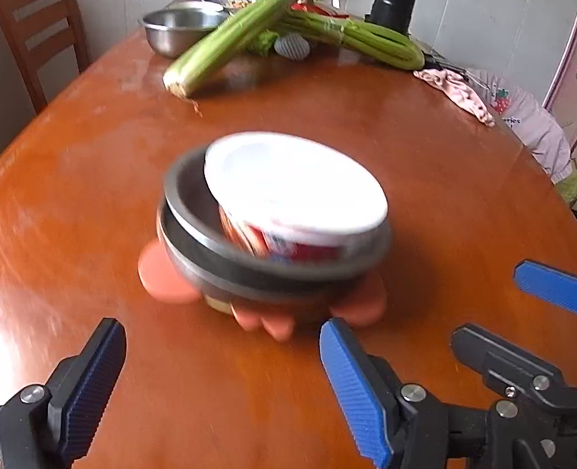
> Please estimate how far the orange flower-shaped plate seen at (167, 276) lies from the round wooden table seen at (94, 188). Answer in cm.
Looks like 14.6 cm.
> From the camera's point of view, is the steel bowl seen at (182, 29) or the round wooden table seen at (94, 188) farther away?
The steel bowl is more distant.
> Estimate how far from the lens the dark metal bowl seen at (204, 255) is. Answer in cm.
Looks like 17.5 cm.
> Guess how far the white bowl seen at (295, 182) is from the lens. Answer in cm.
It's about 20.0 cm away.
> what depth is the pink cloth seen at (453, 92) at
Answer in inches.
The depth is 24.2 in.
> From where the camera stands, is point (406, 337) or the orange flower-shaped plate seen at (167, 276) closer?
The orange flower-shaped plate seen at (167, 276), by the look of it.
